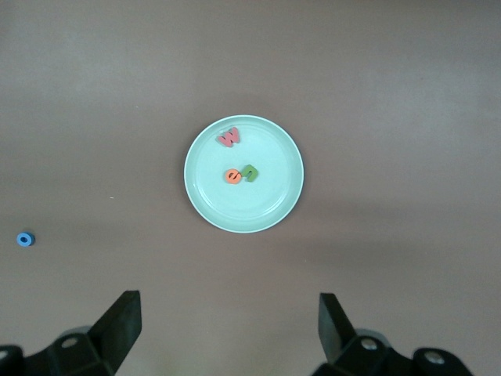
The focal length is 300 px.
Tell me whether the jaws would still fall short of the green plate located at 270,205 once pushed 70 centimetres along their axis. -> no
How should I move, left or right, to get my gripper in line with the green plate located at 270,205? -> right
